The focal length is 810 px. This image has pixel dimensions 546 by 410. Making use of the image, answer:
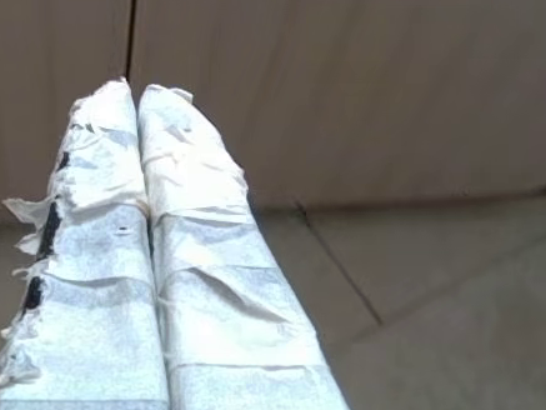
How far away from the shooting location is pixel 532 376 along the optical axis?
839mm

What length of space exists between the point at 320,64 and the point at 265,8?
0.085m

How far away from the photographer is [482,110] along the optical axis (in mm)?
726

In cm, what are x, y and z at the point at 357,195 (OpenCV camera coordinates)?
(7.6, -1.0, 82.5)

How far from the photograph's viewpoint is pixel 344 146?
0.738 meters

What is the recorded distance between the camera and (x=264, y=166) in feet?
2.441

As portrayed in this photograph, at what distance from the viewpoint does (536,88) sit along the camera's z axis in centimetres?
71.4

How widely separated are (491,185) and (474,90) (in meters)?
0.179

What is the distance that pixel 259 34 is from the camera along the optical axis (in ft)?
1.897

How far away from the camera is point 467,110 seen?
72.5 cm

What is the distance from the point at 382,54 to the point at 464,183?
0.818ft

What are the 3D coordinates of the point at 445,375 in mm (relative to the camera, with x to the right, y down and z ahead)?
(151, 156, 820)

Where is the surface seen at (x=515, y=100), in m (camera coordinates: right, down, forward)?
(0.189, -0.086, 0.724)

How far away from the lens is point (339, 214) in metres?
0.889

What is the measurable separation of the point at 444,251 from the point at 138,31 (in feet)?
1.502

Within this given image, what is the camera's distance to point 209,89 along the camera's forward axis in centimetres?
62.4

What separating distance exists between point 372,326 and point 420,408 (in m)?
0.083
